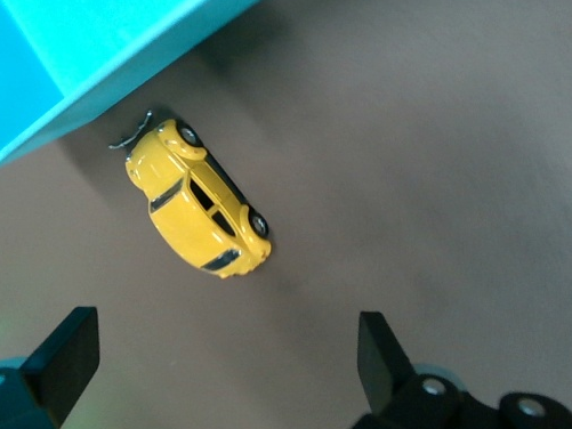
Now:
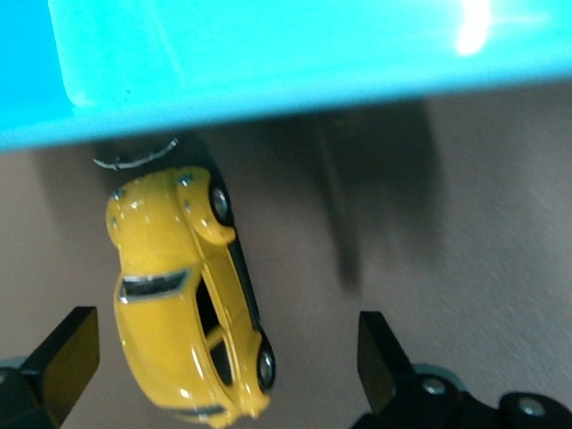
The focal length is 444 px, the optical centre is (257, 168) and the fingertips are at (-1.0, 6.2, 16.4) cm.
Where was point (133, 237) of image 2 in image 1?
[146, 176]
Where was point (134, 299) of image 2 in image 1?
[158, 208]
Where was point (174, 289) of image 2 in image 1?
[177, 191]
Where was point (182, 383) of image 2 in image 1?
[203, 242]
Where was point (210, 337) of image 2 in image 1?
[209, 210]
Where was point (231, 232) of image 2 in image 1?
[202, 150]
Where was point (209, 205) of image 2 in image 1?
[180, 137]
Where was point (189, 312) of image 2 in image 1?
[190, 200]
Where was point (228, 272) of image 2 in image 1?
[210, 174]
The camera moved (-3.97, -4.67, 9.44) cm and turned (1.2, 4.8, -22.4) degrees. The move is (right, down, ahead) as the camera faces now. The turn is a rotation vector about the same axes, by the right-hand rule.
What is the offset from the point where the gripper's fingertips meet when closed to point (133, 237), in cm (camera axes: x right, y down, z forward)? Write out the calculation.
Match in image 1: (146, 176)
Lens distortion: small
Without the rotation = (146, 176) rotated by (-1.2, -4.8, 22.4) degrees = (110, 134)
Disparity in y = 134 - 237 = -103 px
Pixels from centre = 134 - 168 = -34 px
Depth = (focal length · move down - pixels from centre · move ahead) / disparity = (444 · (-4.67) - (-34) · 9.44) / (-103) = (-2073.48 - (-320.96)) / (-103) = -1752.52 / (-103) = 17.0 cm
Right of the camera = (x - centre x) · depth / focal length = (133 - 257) · 17.0 / 444 = -4.7 cm
Down from the camera = (y - centre y) · depth / focal length = (237 - 168) · 17.0 / 444 = 2.6 cm
Offset = (right, down, depth) - fingertips = (-4.7, 2.6, 17.0) - (-1.0, 6.2, 16.4) = (-3.7, -3.6, 0.6) cm
If I closed now, would that point be between the fingertips? no
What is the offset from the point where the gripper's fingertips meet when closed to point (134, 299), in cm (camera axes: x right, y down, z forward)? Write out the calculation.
Match in image 1: (158, 208)
Lens distortion: small
Without the rotation = (158, 208) rotated by (-1.2, -4.8, 22.4) degrees = (109, 169)
Disparity in y = 169 - 299 = -130 px
Pixels from centre = 169 - 168 = 1 px
Depth = (focal length · move down - pixels from centre · move ahead) / disparity = (444 · (-4.67) - 1 · 9.44) / (-130) = (-2073.48 - 9.44) / (-130) = -2082.92 / (-130) = 16.0 cm
Right of the camera = (x - centre x) · depth / focal length = (134 - 257) · 16.0 / 444 = -4.4 cm
Down from the camera = (y - centre y) · depth / focal length = (299 - 168) · 16.0 / 444 = 4.7 cm
Offset = (right, down, depth) - fingertips = (-4.4, 4.7, 16.0) - (-1.0, 6.2, 16.4) = (-3.4, -1.5, -0.4) cm
If I closed now, would that point be between the fingertips? maybe
